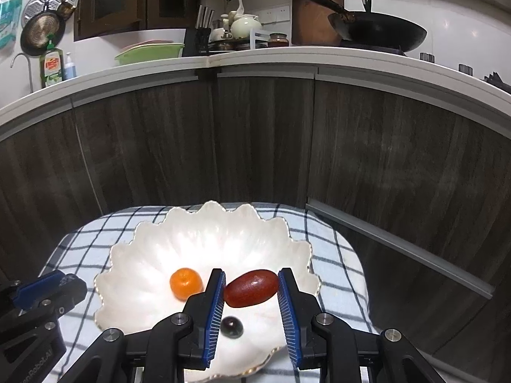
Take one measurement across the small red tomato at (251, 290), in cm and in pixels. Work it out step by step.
Actual size ≈ 1.7 cm
Endpoints: (246, 272), (255, 304)
Size in pixels = √((255 - 246)² + (304 - 272)²) = 33 px
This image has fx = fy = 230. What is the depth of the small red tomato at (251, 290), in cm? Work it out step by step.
Depth = focal length × actual size / size in pixels = 230 × 1.7 / 33 = 11.8 cm
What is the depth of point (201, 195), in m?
0.866
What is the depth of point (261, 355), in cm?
20.1
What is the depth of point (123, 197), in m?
0.628
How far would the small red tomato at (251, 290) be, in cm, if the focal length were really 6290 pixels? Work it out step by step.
Depth = focal length × actual size / size in pixels = 6290 × 1.7 / 33 = 324.0 cm
